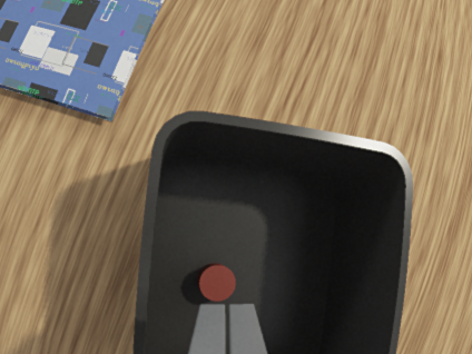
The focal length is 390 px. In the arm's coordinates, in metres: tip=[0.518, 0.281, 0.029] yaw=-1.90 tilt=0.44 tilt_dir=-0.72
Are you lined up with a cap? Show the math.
Cap: pixel (216, 282)
Spot straight below the gripper: (193, 281)
Gap right in the picture ≈ 0.011 m
Gap up in the picture ≈ 0.002 m
Picture right, in the arm's axes = (cos(yaw), sin(yaw)) = (cos(-1.90), sin(-1.90)) = (-0.323, -0.946)
Picture up, in the arm's axes = (-sin(yaw), cos(yaw)) = (0.946, -0.323)
Move = gap right * picture right + gap up * picture up = 0.011 * (-0.323, -0.946) + 0.002 * (0.946, -0.323) = (-0.002, -0.011) m
Target = tip + move = (0.518, 0.281) + (-0.002, -0.011) = (0.516, 0.270) m
Length of the move = sqrt((-0.002)^2 + (-0.011)^2) = 0.011 m
Lined up (within 0.02 m)? 0.011 < 0.02, so yes
